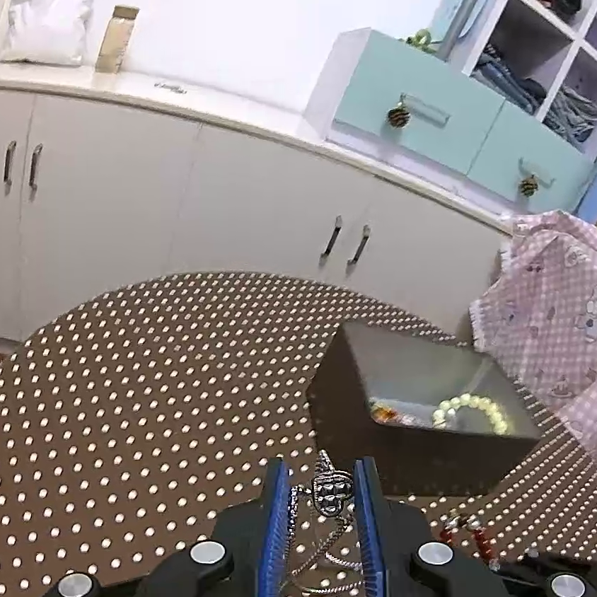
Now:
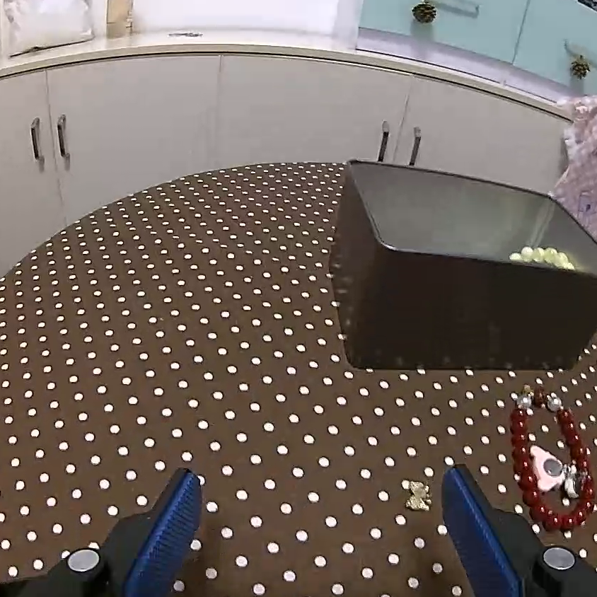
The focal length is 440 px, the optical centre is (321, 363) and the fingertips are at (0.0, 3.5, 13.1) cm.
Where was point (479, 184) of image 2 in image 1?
[432, 344]
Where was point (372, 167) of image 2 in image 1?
[361, 327]
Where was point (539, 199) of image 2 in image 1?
[480, 357]
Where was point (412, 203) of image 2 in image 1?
[388, 359]
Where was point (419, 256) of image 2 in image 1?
[396, 427]
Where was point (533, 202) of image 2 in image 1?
[476, 360]
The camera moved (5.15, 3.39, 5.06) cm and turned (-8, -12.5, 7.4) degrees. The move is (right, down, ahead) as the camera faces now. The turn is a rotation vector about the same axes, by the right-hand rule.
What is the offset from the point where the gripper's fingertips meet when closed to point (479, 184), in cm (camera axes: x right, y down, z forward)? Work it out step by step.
Match in image 1: (432, 344)
Lens distortion: too large to triangulate
Depth ≈ 23.3 cm
Right of the camera ≈ 9.4 cm
Down from the camera ≈ -10.6 cm
From the fingertips = (right, down, depth) − fingertips = (9.4, -10.6, 23.3) − (0.0, 3.5, 13.1) = (9.4, -14.1, 10.2) cm
Would closing now pinch that exact spot? no
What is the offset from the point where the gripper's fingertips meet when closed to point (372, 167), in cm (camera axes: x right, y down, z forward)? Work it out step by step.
Match in image 1: (361, 327)
Lens distortion: too large to triangulate
Depth ≈ 22.1 cm
Right of the camera ≈ 2.8 cm
Down from the camera ≈ -10.6 cm
From the fingertips = (right, down, depth) − fingertips = (2.8, -10.6, 22.1) − (0.0, 3.5, 13.1) = (2.8, -14.1, 9.0) cm
Would closing now pinch that exact spot? no
